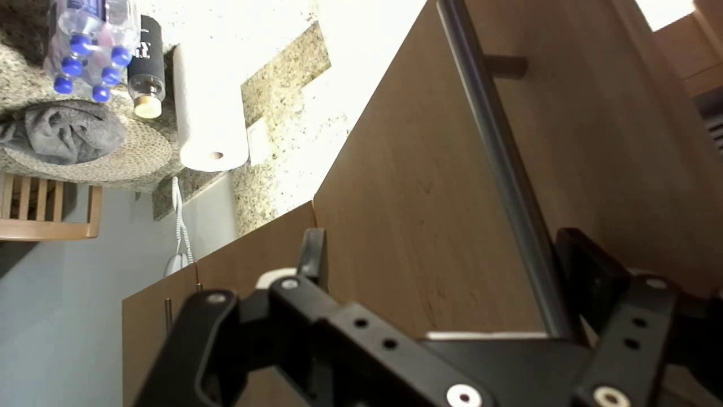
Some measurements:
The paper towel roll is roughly 15.4 cm across.
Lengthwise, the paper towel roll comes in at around 32.4 cm.
